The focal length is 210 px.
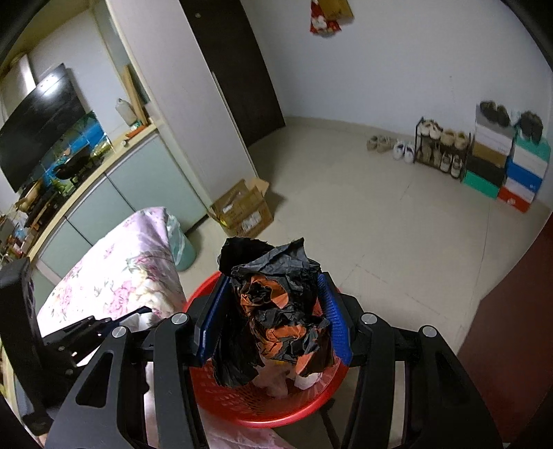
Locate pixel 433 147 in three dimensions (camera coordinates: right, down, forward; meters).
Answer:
(1.067, -0.533, 1.057)

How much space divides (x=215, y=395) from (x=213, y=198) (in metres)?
1.047

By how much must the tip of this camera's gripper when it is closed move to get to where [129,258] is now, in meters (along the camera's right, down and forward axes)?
(-0.275, 0.024, 0.201)

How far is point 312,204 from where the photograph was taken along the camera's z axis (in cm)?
126.4

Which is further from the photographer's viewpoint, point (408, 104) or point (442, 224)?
point (408, 104)

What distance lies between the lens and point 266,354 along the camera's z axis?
0.100m

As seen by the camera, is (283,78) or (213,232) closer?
(213,232)

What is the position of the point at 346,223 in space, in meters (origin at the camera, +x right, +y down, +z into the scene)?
(0.382, -0.015, 1.097)

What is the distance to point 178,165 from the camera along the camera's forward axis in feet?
3.789

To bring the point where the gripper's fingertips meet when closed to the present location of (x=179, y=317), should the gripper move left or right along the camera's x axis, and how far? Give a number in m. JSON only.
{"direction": "left", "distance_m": 0.038}

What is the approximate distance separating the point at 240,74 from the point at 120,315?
2156 mm

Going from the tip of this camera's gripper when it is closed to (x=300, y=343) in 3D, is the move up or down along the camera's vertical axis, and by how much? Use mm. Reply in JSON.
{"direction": "down", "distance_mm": 22}

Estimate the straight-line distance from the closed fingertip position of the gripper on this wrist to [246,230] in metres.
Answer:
1.038

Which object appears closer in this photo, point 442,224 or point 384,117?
point 442,224

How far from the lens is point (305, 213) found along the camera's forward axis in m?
1.235

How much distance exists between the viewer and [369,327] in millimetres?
67

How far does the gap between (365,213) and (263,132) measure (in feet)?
5.090

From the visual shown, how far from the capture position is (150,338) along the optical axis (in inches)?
2.56

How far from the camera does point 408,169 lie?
1213 mm

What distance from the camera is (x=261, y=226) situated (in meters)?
1.215

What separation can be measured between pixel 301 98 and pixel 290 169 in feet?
3.033

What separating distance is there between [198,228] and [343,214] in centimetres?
96.9

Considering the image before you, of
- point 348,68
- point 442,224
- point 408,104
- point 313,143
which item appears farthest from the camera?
point 313,143

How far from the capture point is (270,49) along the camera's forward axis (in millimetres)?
1571

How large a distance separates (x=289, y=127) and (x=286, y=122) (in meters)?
0.153

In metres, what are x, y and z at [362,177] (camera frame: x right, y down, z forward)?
(0.578, -0.323, 1.292)

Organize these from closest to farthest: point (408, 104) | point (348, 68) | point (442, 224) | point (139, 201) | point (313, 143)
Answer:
point (442, 224)
point (139, 201)
point (408, 104)
point (348, 68)
point (313, 143)
